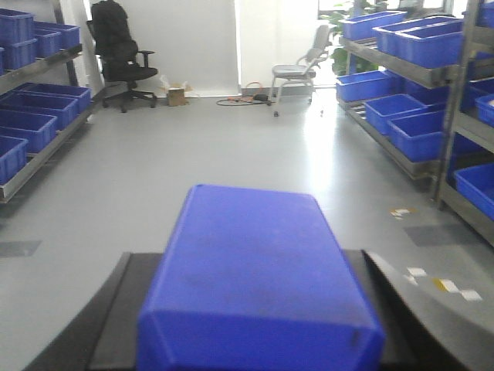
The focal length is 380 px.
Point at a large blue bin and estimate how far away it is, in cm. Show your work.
Location: (255, 290)
Edge pixels: (153, 278), (355, 278)
Size in pixels = 355 - 153 = 202 px
Actual size ≈ 4.1 cm
Depth = focal length × actual size / size in pixels = 380 × 4.1 / 202 = 7.7 cm
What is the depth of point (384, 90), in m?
3.477
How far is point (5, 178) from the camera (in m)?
2.087
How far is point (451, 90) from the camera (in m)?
1.959
